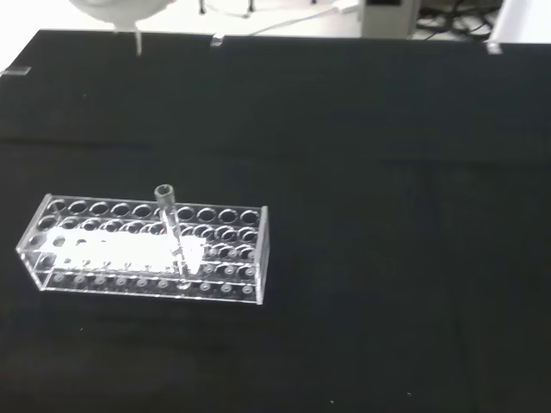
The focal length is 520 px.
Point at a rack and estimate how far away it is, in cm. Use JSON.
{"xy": [95, 258], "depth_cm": 57.4}
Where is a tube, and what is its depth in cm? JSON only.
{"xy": [166, 218], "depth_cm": 50.3}
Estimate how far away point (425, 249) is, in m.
0.627
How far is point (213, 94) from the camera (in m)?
0.854
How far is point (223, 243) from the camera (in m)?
0.556
